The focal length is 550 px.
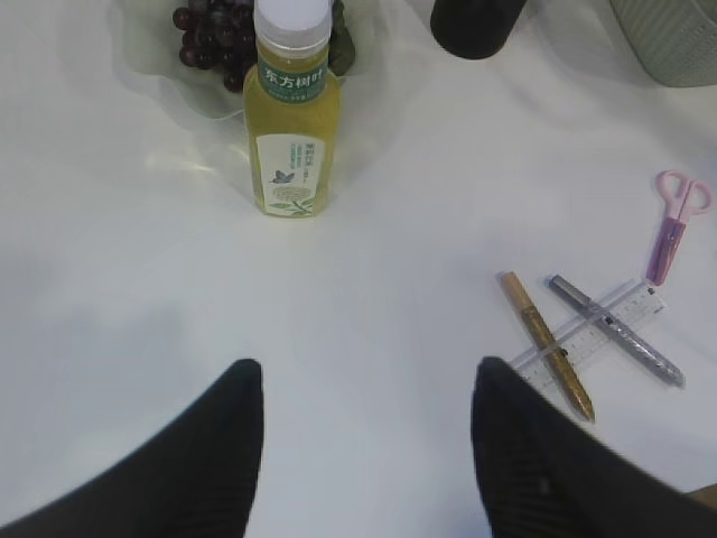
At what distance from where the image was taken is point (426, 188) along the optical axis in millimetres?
486

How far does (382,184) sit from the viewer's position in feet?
1.583

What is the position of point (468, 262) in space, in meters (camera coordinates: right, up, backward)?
(0.093, -0.010, -0.465)

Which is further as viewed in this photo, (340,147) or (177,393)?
(340,147)

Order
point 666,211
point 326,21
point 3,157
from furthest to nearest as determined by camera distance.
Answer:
point 666,211, point 3,157, point 326,21

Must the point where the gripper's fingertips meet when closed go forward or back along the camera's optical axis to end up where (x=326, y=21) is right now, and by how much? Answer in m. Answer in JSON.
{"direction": "forward", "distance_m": 0.165}

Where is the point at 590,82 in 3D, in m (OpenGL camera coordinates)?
(0.231, 0.168, -0.554)

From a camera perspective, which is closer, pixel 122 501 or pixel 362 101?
pixel 122 501

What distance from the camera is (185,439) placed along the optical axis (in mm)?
84

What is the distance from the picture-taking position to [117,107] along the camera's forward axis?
0.477m

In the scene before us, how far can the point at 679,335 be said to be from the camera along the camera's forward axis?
1.523 feet

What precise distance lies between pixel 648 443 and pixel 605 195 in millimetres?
214

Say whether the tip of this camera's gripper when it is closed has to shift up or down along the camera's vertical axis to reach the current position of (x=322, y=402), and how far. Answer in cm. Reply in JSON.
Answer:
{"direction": "down", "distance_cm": 8.0}

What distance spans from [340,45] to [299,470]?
0.342 m

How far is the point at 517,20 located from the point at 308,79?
1.008 ft

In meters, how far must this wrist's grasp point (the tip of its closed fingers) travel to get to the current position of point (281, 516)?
0.300

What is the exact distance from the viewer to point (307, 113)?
1.091 ft

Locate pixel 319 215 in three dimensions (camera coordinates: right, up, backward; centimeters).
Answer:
(-3.3, 3.0, -46.3)

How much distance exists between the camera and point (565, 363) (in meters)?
0.433

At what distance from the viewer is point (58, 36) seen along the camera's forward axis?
0.496 m

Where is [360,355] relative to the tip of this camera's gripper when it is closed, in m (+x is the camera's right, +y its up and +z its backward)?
(-0.001, -0.049, -0.303)

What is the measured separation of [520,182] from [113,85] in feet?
1.213

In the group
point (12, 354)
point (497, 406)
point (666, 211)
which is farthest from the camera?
point (666, 211)

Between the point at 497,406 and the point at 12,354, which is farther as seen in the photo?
the point at 12,354

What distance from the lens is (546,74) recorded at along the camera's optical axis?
55.1cm

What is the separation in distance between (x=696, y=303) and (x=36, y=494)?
1.724 feet

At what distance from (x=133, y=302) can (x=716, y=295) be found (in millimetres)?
484
